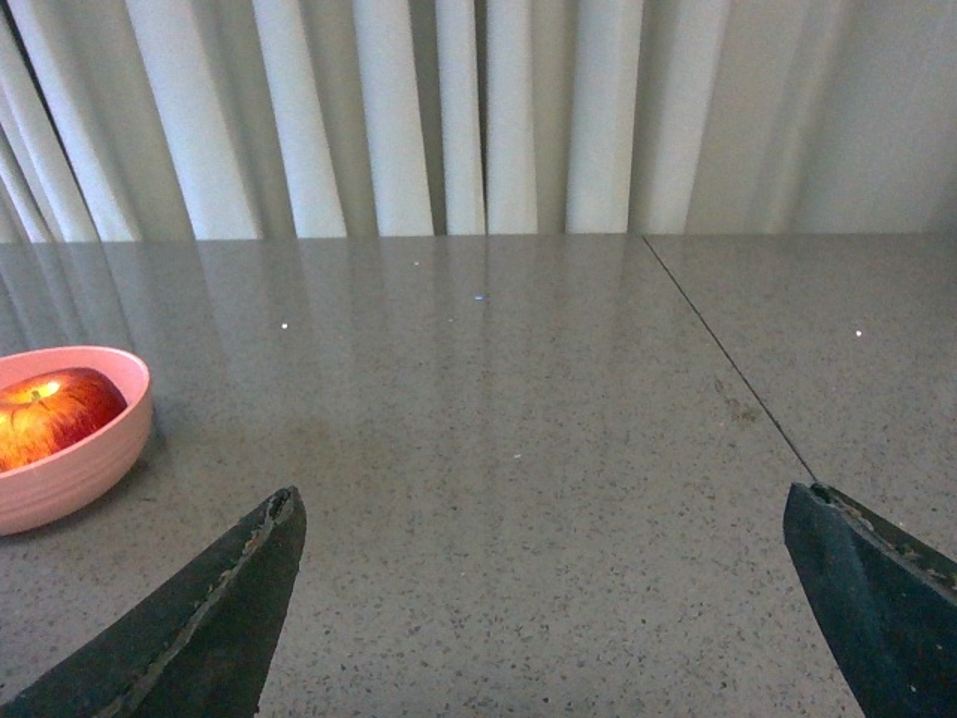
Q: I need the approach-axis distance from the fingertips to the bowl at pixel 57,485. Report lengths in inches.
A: The bowl at pixel 57,485 is 5.3 inches ahead.
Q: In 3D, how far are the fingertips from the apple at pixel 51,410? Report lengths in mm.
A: Around 302 millimetres, I'd say.
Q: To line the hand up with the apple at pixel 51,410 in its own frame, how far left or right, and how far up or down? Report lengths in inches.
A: It's 8.9 inches left and 4.0 inches down.
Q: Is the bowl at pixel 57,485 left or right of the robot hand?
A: Left!
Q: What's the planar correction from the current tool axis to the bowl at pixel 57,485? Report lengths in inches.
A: You'd move 8.1 inches left and 4.6 inches down.
